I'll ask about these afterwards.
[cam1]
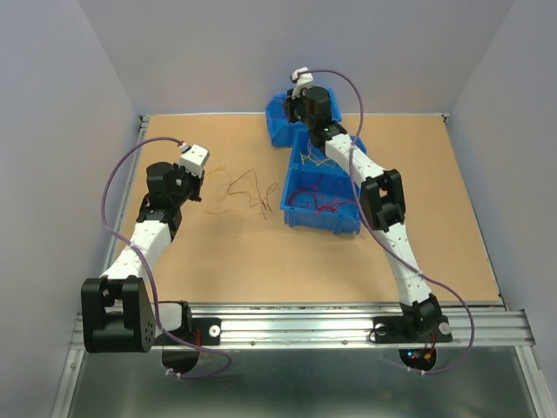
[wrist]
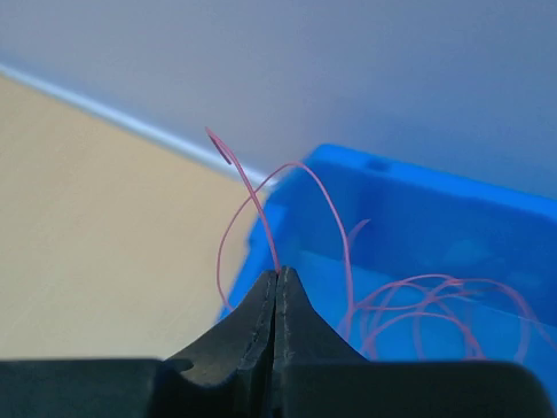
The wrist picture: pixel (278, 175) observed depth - 13.8 in
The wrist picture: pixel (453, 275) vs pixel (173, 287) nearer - pixel (453, 275)
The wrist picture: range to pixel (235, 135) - 13.5 in
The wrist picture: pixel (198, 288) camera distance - 12.5 in
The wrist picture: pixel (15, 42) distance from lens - 16.6 in
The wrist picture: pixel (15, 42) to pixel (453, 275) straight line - 16.6 in
